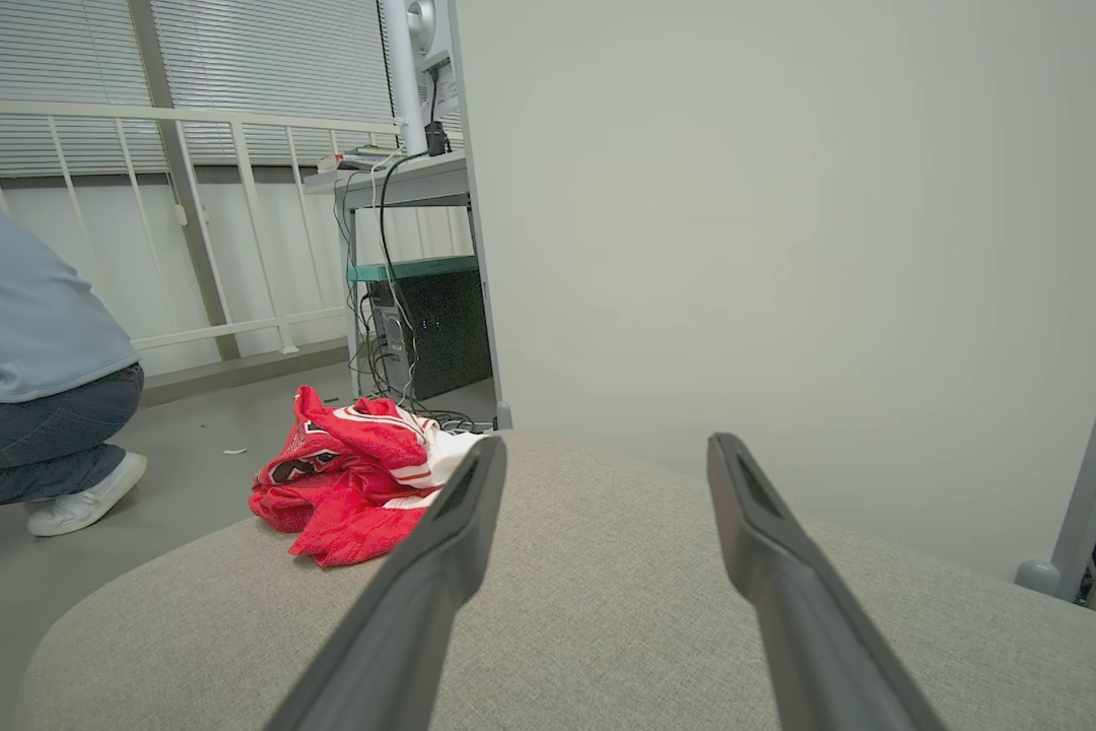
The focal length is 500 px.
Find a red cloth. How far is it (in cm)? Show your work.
Location: (327, 485)
Opposite edges: (309, 553), (387, 400)
Apparent span = sqrt((387 - 309)**2 + (553 - 400)**2) = 172 px
Actual span ~ 15.4 cm
Depth = focal length * actual span / apparent span = 500 * 15.4 / 172 = 44.8 cm
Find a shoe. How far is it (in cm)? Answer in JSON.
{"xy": [78, 509], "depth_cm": 116.0}
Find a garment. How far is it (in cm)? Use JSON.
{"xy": [38, 338], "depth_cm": 99.8}
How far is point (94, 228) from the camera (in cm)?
176.1
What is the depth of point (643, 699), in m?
0.254
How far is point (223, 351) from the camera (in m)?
2.161
